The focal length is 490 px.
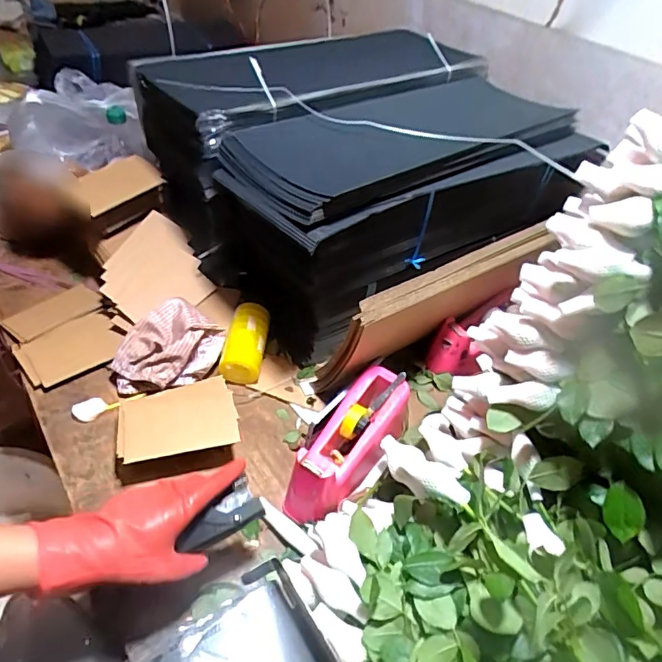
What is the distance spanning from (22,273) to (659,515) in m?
1.040

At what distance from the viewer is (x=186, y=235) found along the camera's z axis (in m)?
0.871

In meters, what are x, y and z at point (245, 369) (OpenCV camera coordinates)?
(-0.127, 0.058, 0.738)

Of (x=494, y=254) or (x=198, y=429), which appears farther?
(x=494, y=254)

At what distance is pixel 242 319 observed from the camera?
781 mm

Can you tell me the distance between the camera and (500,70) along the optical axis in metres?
0.945

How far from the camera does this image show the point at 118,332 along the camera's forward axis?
78.4cm

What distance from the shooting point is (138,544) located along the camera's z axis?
0.451m

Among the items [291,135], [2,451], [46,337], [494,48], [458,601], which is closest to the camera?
[458,601]

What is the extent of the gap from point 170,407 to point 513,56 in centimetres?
86.5

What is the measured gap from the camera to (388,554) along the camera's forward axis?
1.675 ft

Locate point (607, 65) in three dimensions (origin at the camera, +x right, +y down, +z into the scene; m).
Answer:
(0.444, -0.426, 0.793)

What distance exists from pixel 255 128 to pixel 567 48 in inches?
21.92

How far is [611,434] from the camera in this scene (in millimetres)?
499

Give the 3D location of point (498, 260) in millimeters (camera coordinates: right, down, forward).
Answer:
(236, -99, 696)

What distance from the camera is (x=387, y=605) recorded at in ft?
1.514

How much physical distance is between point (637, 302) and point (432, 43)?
725mm

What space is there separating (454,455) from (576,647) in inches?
10.56

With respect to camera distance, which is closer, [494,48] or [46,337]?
[46,337]

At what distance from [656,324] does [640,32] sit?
0.712 m

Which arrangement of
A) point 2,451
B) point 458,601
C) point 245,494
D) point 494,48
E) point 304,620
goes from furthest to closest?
point 2,451
point 494,48
point 245,494
point 458,601
point 304,620

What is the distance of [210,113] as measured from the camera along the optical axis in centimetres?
69.9

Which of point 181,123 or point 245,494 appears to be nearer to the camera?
point 245,494
